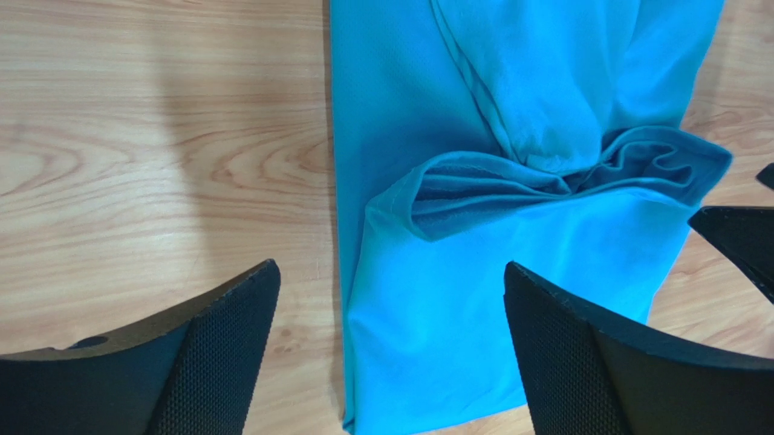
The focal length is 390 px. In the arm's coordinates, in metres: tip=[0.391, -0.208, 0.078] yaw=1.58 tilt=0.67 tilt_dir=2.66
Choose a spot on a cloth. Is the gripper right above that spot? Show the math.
Cloth: pixel (517, 157)
Spot straight below the gripper: (351, 227)
Error right in the image: about 0.083 m
Error up in the image: about 0.034 m
Image right, in the arm's axes = (cos(yaw), sin(yaw)) = (cos(1.58), sin(1.58)) = (-0.009, 1.000)
Image up, in the arm's axes = (-sin(yaw), cos(yaw)) = (-1.000, -0.009)
Move = error right * image right + error up * image up = 0.083 * (-0.009, 1.000) + 0.034 * (-1.000, -0.009) = (-0.035, 0.083) m
Goal = tip + move = (0.391, -0.208) + (-0.035, 0.083) = (0.356, -0.125) m
Distance to move = sqrt((-0.035)^2 + 0.083^2) = 0.090 m
Lined up (within 0.02 m)? 0.090 >= 0.02, so no
